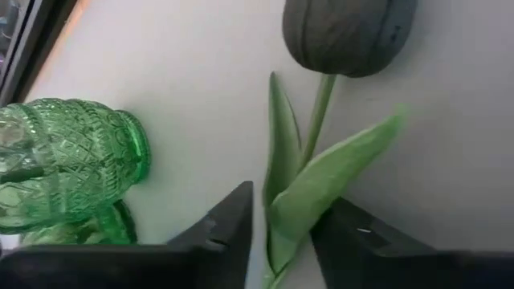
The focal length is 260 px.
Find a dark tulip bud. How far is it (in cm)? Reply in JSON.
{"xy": [347, 34], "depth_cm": 6.7}
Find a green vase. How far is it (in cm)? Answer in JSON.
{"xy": [75, 152], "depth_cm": 12.9}
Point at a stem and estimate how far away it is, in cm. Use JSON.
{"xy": [318, 116], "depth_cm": 10.0}
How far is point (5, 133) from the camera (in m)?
0.12
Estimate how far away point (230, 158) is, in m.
0.14
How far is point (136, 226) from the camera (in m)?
0.21
